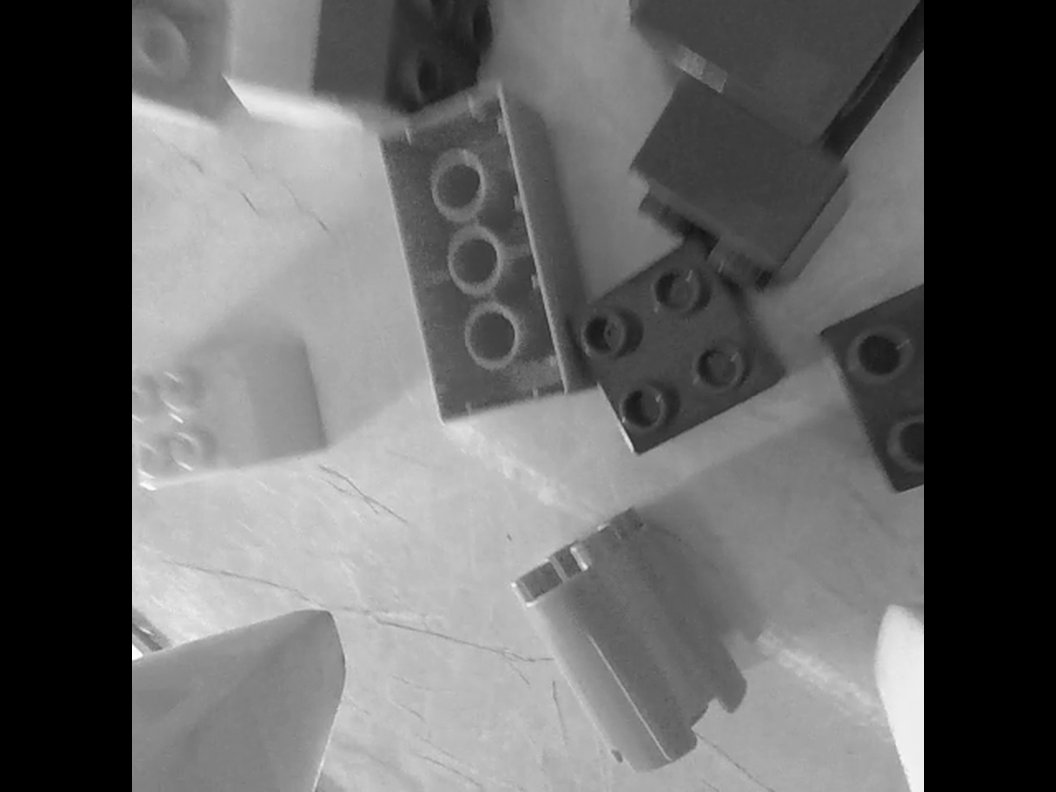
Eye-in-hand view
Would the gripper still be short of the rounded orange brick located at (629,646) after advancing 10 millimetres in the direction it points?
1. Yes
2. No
1.
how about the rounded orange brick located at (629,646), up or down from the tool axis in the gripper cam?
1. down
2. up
1.
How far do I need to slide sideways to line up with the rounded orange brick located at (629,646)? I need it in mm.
right: 5 millimetres
